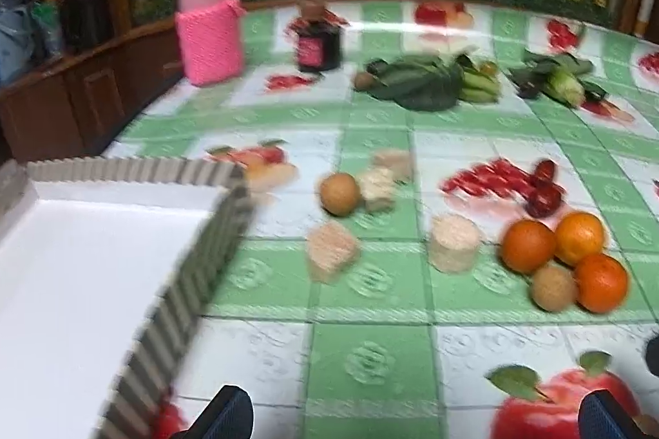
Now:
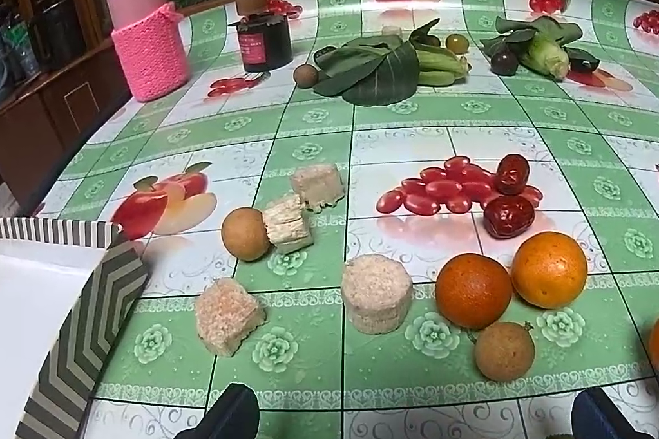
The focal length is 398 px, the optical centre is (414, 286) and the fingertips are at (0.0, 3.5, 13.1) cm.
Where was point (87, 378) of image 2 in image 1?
[197, 297]
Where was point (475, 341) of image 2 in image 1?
[529, 282]
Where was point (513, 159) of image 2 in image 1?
[547, 162]
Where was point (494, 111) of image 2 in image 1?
[523, 127]
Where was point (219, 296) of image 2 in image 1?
[329, 234]
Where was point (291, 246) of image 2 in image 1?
[377, 207]
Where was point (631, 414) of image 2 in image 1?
[642, 343]
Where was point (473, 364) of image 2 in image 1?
[528, 298]
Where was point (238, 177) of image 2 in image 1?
[316, 154]
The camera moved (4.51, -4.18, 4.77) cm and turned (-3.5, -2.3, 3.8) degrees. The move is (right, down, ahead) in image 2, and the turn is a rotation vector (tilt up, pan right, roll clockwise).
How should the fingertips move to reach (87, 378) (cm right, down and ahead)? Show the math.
Same point in image 1: (197, 297)
Lens distortion: too large to triangulate
Estimated depth ≈ 13.4 cm
Right of the camera ≈ -15.1 cm
Down from the camera ≈ 4.3 cm
From the fingertips = (right, down, depth) − fingertips = (-15.1, 4.3, 13.4) − (0.0, 3.5, 13.1) = (-15.1, 0.8, 0.3) cm
Would closing now pinch that exact spot? no
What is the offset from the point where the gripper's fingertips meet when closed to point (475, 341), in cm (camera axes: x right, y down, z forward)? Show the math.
Same point in image 1: (529, 282)
Lens distortion: small
Without the rotation = (529, 282) rotated by (3.5, 2.3, -3.8) degrees = (546, 249)
Shift in y = 249 − 341 = -92 px
Pixels from centre = 249 − 286 = -37 px
Depth = (focal length × move down − pixels from centre × move ahead) / shift = (398 × (-4.18) − (-37) × 4.77) / (-92) = (-1663.64 − (-176.49)) / (-92) = -1487.15 / (-92) = 16.2 cm
Right of the camera = (x − centre x) × depth / focal length = (475 − 414) × 16.2 / 398 = 2.5 cm
Down from the camera = (y − centre y) × depth / focal length = (341 − 286) × 16.2 / 398 = 2.2 cm
From the fingertips = (right, down, depth) − fingertips = (2.5, 2.2, 16.2) − (0.0, 3.5, 13.1) = (2.5, -1.3, 3.1) cm
Would closing now pinch that exact spot? no
